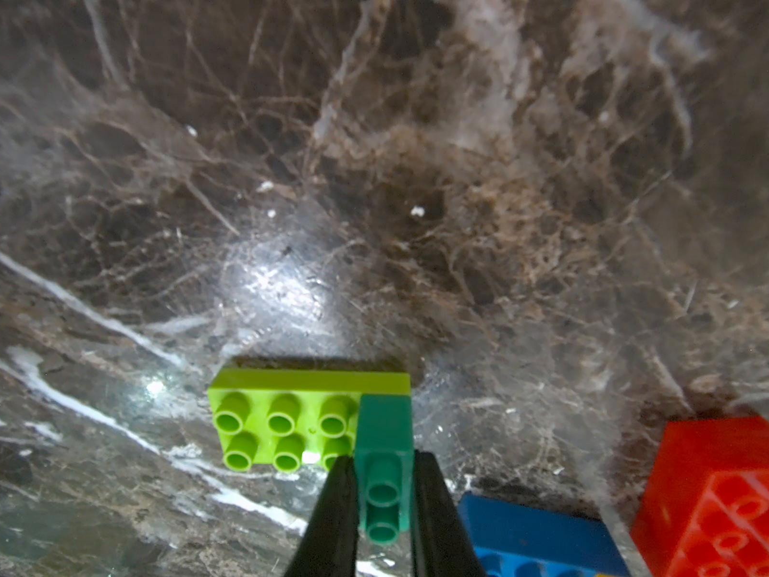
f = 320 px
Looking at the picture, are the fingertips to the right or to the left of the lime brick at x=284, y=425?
Right.
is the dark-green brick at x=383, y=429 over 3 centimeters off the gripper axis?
Nope.
